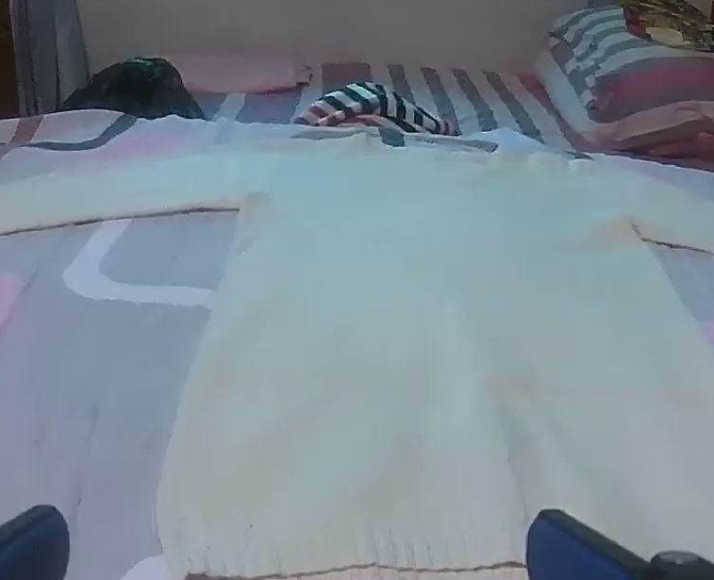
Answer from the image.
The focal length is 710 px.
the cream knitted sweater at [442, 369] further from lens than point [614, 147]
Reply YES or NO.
NO
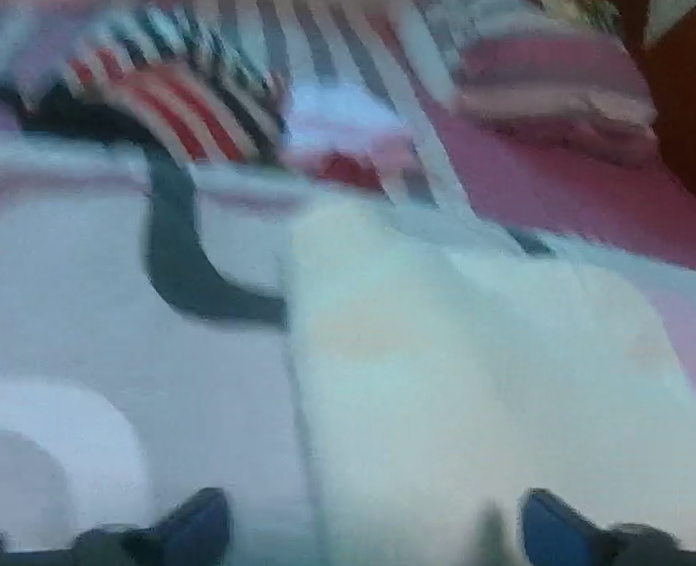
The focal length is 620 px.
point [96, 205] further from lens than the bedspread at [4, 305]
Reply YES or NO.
YES
